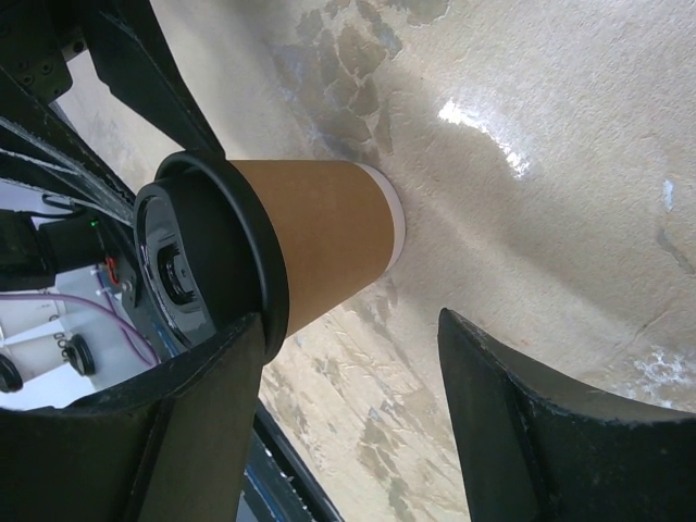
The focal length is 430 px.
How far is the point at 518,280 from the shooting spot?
0.177 meters

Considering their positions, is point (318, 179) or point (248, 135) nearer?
point (318, 179)

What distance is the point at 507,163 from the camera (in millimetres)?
167

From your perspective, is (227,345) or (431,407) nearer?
(227,345)

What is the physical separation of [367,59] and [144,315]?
44.6 cm

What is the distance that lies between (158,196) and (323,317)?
15.1cm

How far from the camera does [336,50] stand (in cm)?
20.9

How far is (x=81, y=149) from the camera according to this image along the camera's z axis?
0.529 feet

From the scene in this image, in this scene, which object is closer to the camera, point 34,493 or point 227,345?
point 34,493

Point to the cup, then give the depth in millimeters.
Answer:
(321, 234), 161 millimeters

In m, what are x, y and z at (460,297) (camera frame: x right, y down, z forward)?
(0.049, 0.014, 0.200)

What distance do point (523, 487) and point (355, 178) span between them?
14.4 cm

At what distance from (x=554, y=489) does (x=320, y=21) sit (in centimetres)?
22.0

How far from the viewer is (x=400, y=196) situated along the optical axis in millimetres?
207

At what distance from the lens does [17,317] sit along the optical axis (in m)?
0.849

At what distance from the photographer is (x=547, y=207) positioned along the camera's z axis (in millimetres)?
161

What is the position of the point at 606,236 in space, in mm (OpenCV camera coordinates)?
(88, -11, 149)

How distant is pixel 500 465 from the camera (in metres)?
0.085
